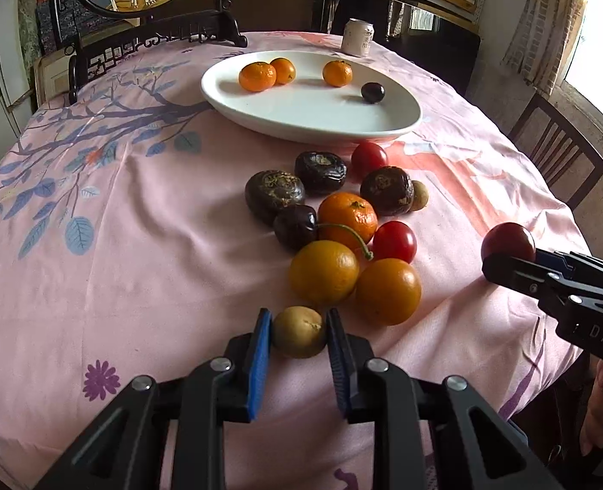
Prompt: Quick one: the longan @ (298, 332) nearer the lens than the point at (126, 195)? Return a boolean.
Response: True

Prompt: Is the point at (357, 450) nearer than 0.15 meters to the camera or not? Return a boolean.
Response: True

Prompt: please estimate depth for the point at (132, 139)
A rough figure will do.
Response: ~0.22 meters.

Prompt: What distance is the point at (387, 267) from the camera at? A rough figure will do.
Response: ~0.13 meters.

